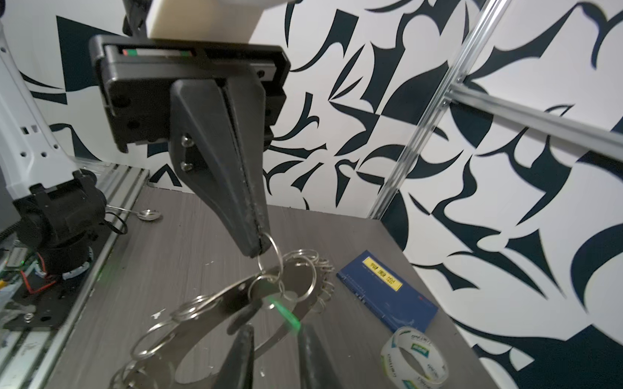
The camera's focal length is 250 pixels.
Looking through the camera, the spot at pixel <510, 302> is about 0.555 m away.
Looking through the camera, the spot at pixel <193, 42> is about 0.118 m away.
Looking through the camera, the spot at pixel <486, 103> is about 0.622 m away.
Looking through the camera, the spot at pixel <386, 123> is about 0.753 m away.
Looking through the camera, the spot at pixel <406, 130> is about 0.787 m away.
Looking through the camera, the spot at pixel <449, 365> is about 0.506 m away.
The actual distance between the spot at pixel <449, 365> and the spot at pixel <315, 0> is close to 0.734 m.
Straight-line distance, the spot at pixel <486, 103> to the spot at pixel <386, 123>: 0.223 m.
